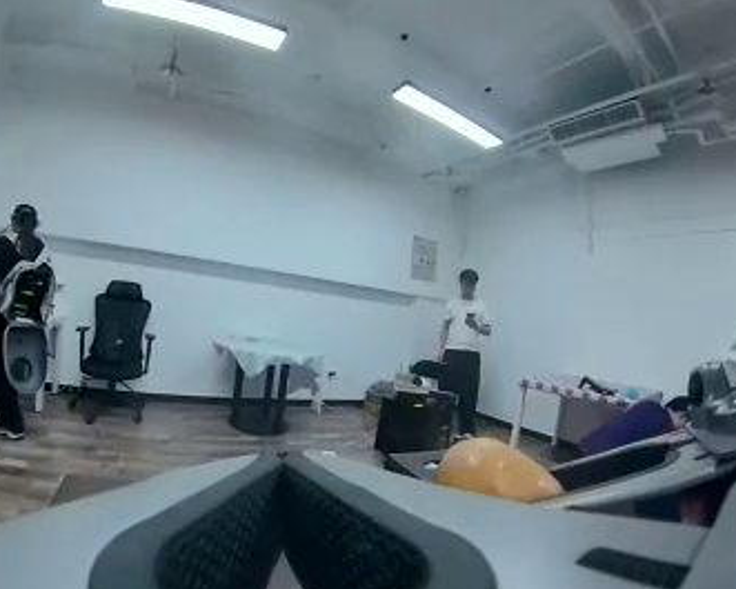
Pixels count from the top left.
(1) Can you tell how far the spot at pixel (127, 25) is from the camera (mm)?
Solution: 1984 mm
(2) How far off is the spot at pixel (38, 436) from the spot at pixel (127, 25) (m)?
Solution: 3.533 m
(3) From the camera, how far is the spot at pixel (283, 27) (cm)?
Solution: 186.9 cm
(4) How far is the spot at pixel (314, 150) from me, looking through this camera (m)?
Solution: 3.769 m
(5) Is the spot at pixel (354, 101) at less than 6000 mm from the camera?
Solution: Yes
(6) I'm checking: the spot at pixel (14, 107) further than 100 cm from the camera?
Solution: Yes
